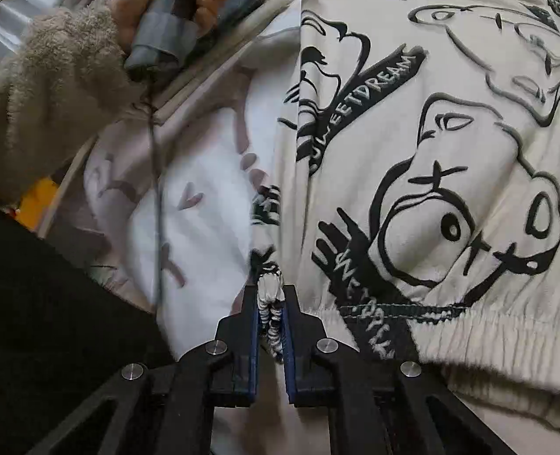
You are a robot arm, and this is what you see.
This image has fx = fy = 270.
[request] When you look at this picture and think about how far things are from the camera, which would you say is nearer, pixel 212,16 or pixel 185,391?
[reply] pixel 185,391
[request] what depth is pixel 325,300 at
Answer in cm. Digits only.
[reply] 11.7
[request] Relative to the camera, is pixel 249,20 farther off than pixel 312,293?
[reply] Yes.
[request] Depth check: which is nearer the camera, pixel 133,153 or pixel 245,396?
[reply] pixel 245,396
[request] In three-dimensional space, how far apart are pixel 245,396 and pixel 312,293? Answer in cm. Digits only.
[reply] 6.2
